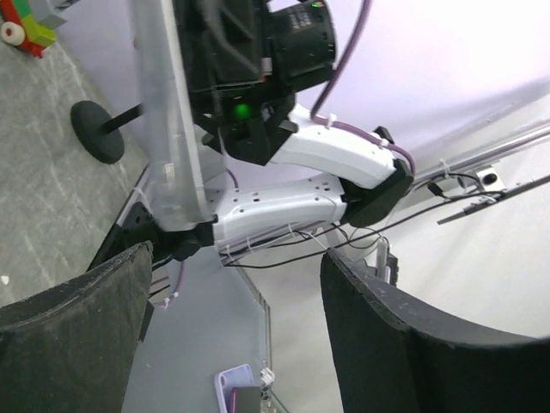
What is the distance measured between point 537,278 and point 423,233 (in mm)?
473

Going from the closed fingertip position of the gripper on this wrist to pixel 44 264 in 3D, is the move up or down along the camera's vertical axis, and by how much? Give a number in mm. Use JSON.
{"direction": "down", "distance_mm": 47}

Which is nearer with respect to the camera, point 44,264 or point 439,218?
point 44,264

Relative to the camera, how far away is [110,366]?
102 mm

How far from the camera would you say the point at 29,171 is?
1.410 feet

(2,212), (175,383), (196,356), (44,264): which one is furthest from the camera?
(196,356)

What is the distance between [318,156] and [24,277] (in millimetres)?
346

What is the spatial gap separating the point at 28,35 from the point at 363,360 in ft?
1.953

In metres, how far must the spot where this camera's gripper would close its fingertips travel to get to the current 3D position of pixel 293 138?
0.273

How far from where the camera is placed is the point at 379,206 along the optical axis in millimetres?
527

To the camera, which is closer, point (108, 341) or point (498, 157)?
point (108, 341)

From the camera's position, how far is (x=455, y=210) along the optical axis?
2.829 ft

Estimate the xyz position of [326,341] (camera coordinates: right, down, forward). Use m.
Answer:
(0.186, 0.487, 1.351)

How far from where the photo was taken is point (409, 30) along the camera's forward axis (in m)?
0.726

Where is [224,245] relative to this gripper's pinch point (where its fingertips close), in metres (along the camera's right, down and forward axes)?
(-0.107, 0.076, 0.747)

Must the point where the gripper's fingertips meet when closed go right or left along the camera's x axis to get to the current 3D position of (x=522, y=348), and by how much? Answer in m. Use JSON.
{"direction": "right", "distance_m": 0.044}

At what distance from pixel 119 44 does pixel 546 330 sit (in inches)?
65.79

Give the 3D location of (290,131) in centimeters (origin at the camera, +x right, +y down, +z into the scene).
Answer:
(1.6, -7.9, 39.1)

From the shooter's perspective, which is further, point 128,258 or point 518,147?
point 518,147

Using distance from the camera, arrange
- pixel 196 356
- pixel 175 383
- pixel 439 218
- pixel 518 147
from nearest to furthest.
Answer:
pixel 175 383 < pixel 196 356 < pixel 518 147 < pixel 439 218

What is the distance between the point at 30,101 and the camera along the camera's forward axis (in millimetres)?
479

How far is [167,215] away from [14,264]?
0.331m

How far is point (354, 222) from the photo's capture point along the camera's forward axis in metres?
0.555

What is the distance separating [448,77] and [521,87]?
0.180 m

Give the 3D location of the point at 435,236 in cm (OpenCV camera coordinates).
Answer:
(48.1, 9.0, 114.7)

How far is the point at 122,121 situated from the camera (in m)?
0.588

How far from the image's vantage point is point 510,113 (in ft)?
2.845
